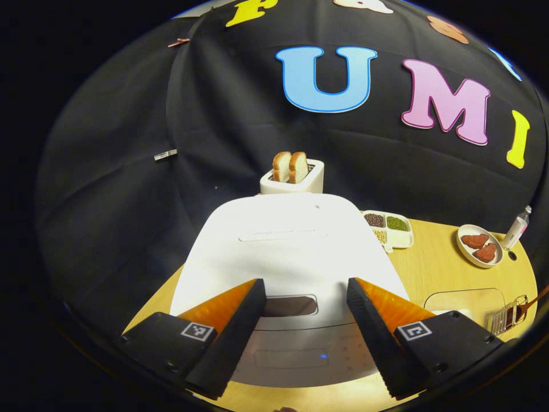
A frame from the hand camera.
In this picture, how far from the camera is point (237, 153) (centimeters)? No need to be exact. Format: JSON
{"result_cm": 66}
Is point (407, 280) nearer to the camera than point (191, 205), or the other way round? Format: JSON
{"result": "point (407, 280)"}
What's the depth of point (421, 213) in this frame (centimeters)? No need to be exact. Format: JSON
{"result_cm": 50}
